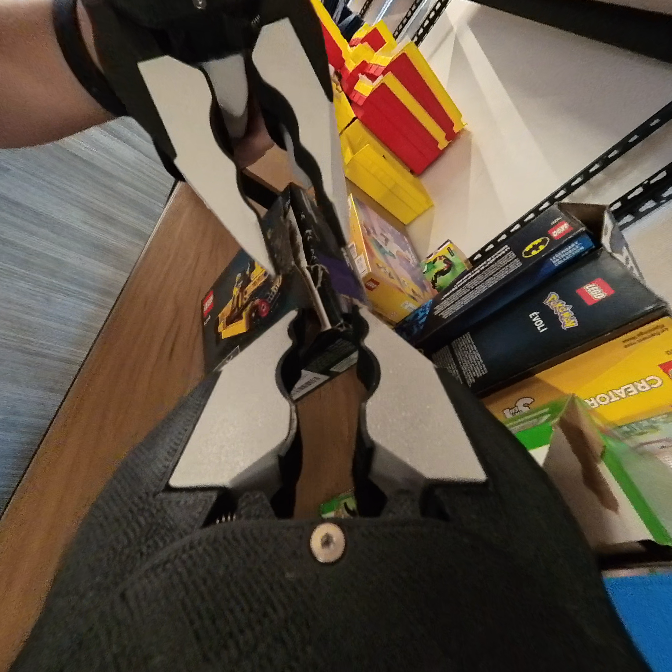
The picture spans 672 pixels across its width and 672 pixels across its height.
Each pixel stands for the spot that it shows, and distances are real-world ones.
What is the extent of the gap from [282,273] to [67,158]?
2.38m

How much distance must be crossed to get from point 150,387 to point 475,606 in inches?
8.93

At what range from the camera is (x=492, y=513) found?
58 mm

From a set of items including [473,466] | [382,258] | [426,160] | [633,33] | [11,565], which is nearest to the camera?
[473,466]

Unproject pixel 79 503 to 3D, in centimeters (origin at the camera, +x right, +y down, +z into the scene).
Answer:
(-13.8, 8.9, 15.7)

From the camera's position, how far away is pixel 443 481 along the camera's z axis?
0.06 m

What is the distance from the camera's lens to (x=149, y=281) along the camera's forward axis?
25.7 cm

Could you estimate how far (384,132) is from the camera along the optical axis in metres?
0.90

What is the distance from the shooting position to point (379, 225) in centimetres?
46.1

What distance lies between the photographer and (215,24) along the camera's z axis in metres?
0.13

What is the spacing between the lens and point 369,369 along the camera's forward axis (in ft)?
0.34

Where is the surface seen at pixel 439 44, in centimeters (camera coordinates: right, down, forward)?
(43.5, -122.4, 125.2)

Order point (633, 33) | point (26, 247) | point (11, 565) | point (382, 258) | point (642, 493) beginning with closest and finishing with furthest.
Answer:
point (11, 565) → point (642, 493) → point (382, 258) → point (633, 33) → point (26, 247)

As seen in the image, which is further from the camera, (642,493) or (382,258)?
(382,258)

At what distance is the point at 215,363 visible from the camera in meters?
0.22

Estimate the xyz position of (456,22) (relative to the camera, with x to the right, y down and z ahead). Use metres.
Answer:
(0.487, -1.274, 1.209)

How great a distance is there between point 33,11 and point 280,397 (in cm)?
31.5

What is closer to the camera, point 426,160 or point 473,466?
point 473,466

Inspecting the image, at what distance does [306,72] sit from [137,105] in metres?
0.08

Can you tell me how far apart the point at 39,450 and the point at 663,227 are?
2.541ft

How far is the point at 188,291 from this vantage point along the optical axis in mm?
276

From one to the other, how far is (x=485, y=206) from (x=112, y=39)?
2.698 feet

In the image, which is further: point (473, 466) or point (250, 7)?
point (250, 7)
